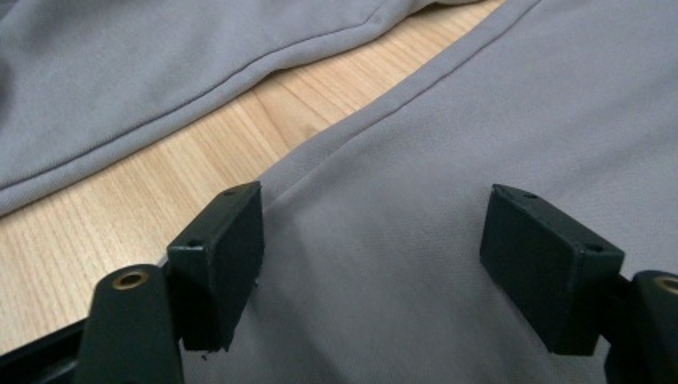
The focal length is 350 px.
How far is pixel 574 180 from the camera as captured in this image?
110 millimetres

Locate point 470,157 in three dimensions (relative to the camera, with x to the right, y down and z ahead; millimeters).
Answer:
(43, -11, 113)

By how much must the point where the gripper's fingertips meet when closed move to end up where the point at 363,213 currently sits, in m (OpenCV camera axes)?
(-0.001, 0.000, -0.011)

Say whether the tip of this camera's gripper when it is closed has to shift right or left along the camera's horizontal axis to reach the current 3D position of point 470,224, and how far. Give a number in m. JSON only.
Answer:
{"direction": "right", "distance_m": 0.029}

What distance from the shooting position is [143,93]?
138 millimetres

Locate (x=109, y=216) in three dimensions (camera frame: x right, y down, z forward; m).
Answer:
(-0.074, 0.008, 0.111)

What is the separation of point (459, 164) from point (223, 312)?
3.23 inches

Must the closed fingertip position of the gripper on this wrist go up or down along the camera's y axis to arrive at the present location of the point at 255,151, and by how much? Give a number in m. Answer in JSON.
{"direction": "up", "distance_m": 0.021}

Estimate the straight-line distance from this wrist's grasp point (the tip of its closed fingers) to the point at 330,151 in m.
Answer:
0.023

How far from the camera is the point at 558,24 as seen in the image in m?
0.162

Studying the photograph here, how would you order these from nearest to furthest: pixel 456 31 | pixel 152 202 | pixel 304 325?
pixel 304 325 → pixel 152 202 → pixel 456 31

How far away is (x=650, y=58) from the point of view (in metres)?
0.151

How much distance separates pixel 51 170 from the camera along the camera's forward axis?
12.0 cm

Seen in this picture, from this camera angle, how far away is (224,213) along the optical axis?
72mm

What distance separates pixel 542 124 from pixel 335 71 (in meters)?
0.083

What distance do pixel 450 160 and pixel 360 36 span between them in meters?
0.078

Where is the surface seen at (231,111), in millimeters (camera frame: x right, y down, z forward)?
(-42, -31, 135)

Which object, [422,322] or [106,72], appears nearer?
[422,322]

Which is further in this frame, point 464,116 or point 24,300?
point 464,116

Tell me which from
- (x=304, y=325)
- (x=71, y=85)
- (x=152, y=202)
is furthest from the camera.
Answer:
(x=71, y=85)

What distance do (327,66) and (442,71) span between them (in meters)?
0.048

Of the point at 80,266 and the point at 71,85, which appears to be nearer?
the point at 80,266

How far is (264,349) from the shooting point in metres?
0.084

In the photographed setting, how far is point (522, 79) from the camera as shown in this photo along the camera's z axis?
0.456 ft

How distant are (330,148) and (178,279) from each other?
0.223ft

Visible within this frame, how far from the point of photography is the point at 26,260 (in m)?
0.104

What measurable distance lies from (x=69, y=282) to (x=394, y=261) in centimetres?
9.4
